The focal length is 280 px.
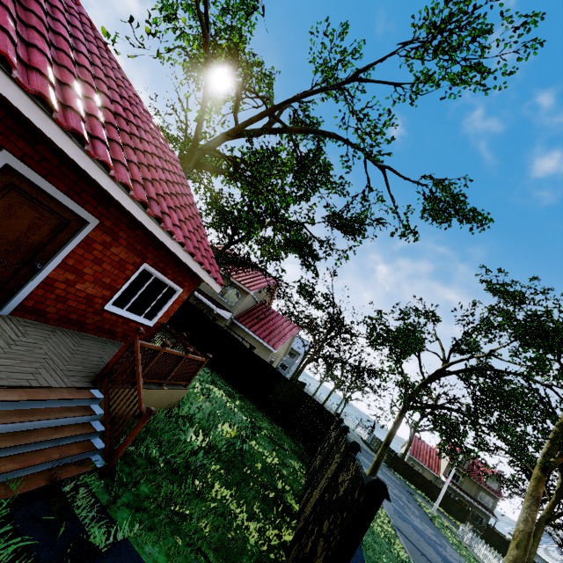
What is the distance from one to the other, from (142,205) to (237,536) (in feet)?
21.2

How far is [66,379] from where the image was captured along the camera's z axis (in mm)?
4422

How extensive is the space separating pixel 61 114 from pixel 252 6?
1712 cm

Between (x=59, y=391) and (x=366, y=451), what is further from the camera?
(x=366, y=451)

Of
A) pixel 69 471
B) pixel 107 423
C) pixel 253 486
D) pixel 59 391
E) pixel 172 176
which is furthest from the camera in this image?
pixel 172 176

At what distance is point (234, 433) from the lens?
952 cm

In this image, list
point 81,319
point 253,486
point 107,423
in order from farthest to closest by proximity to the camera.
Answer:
1. point 253,486
2. point 81,319
3. point 107,423

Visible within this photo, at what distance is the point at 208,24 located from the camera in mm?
12531

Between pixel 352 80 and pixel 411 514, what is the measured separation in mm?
29638

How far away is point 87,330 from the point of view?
6.58 meters

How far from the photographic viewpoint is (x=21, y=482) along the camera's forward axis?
10.7 feet

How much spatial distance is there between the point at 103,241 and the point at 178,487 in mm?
4932

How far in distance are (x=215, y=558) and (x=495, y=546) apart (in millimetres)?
55808

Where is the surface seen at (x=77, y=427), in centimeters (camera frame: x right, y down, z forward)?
(-304, 218, 420)

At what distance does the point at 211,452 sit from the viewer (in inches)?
283

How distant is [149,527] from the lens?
407cm

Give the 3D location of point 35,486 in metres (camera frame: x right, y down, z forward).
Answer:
(-2.92, 2.43, 3.35)

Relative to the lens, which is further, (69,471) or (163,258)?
(163,258)

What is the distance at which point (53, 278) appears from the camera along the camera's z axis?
5.28m

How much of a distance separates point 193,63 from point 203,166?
6972mm

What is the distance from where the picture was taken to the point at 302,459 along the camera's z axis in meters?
13.0

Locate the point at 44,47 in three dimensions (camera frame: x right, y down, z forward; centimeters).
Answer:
(-323, -318, 383)
